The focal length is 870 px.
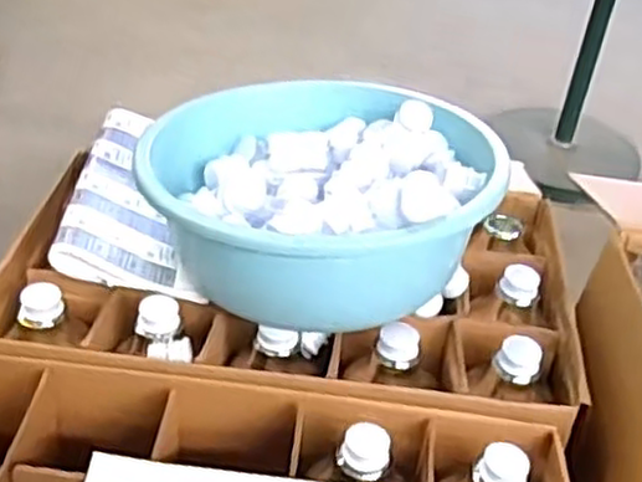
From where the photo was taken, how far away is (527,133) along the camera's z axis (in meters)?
1.785

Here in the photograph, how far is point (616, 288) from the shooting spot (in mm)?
880

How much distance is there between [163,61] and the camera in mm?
2070

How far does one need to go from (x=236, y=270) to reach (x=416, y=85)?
1.238 m

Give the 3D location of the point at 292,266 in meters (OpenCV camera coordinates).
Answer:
(-0.027, 0.024, 0.823)

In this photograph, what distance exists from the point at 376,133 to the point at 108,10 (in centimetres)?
141.6

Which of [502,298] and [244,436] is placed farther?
[502,298]

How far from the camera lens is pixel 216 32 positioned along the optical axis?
7.255ft

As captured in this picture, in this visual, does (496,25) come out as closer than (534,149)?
No

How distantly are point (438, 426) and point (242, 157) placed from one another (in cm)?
36.5

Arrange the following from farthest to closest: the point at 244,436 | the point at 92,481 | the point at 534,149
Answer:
1. the point at 534,149
2. the point at 244,436
3. the point at 92,481

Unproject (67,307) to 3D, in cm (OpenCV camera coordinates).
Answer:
(-25.2, 6.6, 86.4)

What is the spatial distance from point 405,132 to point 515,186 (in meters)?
0.242

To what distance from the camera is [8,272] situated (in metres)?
0.892

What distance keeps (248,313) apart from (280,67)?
137.3cm

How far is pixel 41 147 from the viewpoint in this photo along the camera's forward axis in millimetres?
1909

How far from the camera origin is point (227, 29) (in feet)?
7.329

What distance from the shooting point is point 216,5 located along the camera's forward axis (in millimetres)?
2310

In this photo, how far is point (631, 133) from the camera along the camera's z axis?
1.737 metres

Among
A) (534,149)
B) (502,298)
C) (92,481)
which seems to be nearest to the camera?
(92,481)

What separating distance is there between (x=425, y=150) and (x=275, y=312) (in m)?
0.241

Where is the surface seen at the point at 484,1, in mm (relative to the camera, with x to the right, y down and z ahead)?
(452, -658, 2403)
